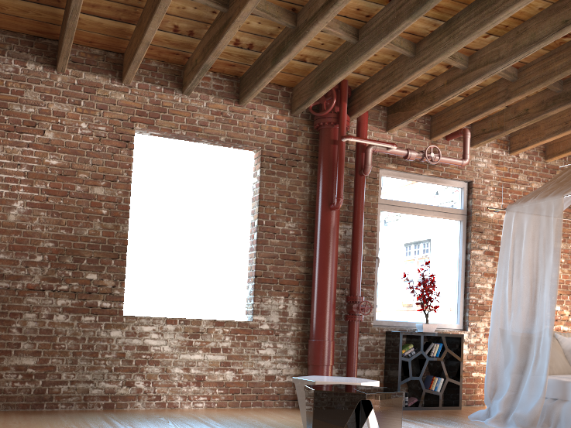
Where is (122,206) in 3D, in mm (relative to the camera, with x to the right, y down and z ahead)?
(-1547, -66, 6582)

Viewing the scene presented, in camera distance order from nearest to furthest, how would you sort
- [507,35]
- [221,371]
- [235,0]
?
1. [235,0]
2. [507,35]
3. [221,371]

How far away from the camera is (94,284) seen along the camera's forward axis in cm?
638

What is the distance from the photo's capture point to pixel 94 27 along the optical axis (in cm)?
628

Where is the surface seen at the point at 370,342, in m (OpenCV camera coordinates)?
(0.94, 1.41, 7.41)

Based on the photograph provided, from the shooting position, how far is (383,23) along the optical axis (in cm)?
570

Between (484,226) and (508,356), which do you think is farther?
(484,226)

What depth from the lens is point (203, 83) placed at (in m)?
7.06

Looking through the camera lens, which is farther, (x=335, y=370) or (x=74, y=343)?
(x=335, y=370)

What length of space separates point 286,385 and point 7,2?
4318mm

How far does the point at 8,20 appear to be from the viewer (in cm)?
622

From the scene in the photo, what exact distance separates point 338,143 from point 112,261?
2.52 m

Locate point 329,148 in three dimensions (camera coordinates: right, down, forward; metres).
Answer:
(0.46, -0.67, 7.18)

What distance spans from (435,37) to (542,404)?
10.9ft

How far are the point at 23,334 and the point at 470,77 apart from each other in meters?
4.69

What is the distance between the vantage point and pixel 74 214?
6.41m

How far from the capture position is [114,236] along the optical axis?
21.4ft

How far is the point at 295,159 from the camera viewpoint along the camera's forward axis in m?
7.35

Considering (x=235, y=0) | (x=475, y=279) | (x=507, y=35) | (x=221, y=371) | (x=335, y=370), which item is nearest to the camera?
(x=235, y=0)

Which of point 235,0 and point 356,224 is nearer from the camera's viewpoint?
point 235,0

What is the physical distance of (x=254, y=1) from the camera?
17.0 feet

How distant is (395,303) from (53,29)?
4450 mm

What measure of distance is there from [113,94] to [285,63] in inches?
67.8
